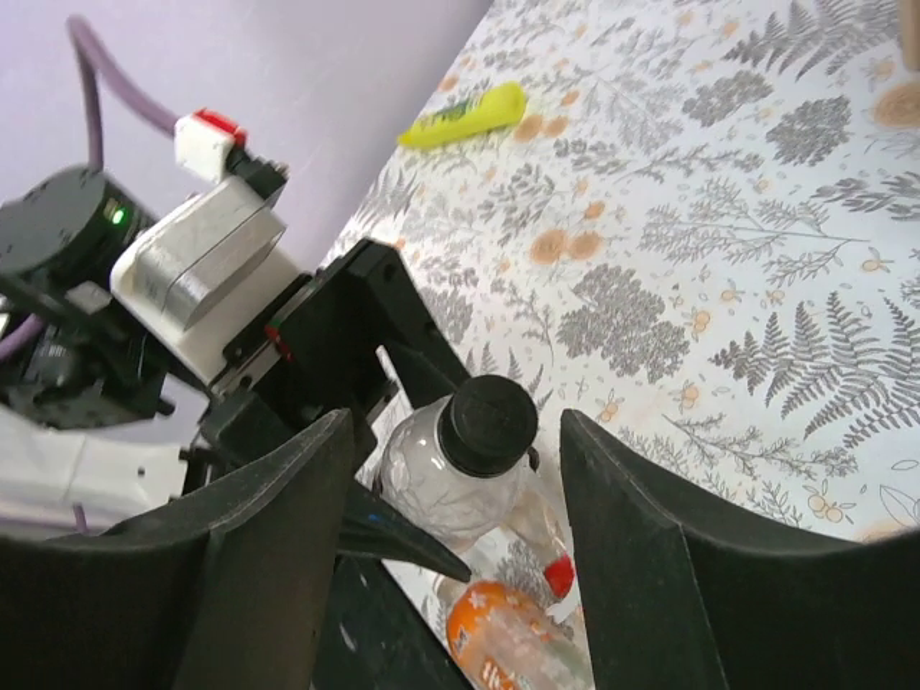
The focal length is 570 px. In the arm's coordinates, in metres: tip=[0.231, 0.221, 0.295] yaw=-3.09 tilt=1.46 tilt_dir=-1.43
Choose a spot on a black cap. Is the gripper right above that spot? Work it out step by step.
Black cap: pixel (493, 420)
Spot straight below the gripper: (749, 577)
Offset right in the image ≈ -0.006 m
Offset up in the image ≈ 0.012 m
Image right, in the arm's axes = (cos(yaw), sin(yaw)) = (cos(-3.09), sin(-3.09)) = (-0.999, -0.052)
Image up, in the arm's axes = (-sin(yaw), cos(yaw)) = (0.052, -0.999)
Move = offset right × image right + offset up × image up = -0.006 × (-0.999, -0.052) + 0.012 × (0.052, -0.999) = (0.007, -0.012) m
Goal = tip + move = (0.231, 0.221) + (0.007, -0.012) = (0.238, 0.209) m
Length of the move = √(0.007² + (-0.012)²) = 0.014 m
Lined up (within 0.02 m)? 0.014 < 0.02, so yes
